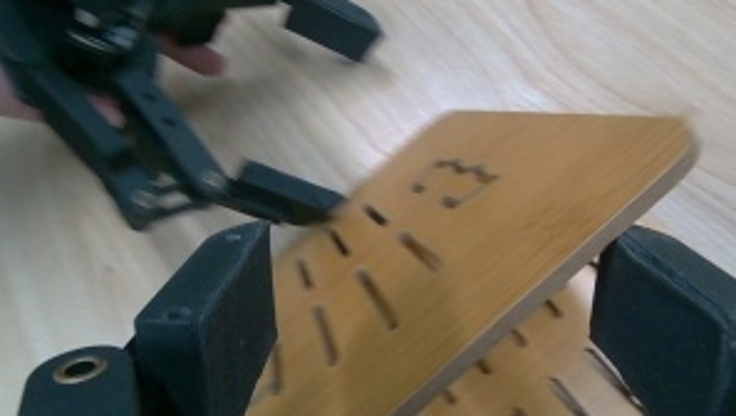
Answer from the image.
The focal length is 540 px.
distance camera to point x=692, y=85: 200 mm.
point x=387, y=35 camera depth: 253 mm.
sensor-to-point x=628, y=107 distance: 204 mm.
